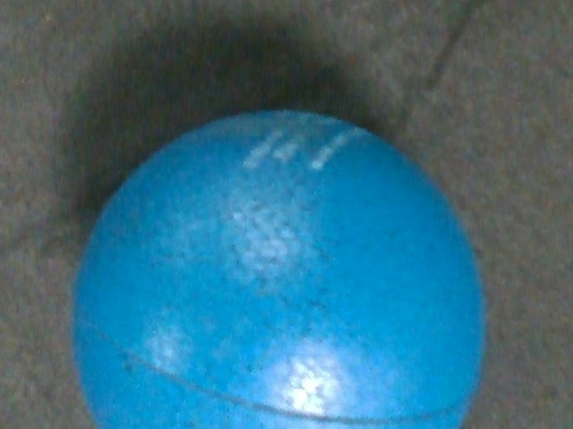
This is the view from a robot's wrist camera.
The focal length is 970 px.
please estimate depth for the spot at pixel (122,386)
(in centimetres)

Close to 12.8 centimetres.

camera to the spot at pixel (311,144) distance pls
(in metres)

I'd say 0.133 metres.

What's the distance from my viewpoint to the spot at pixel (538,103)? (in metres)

Depth: 0.176 metres.

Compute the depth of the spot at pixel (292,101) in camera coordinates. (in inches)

Estimated at 7.1 inches.

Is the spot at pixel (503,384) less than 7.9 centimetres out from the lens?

no

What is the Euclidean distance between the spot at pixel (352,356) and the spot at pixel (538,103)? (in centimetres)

That's roughly 7.7 centimetres.

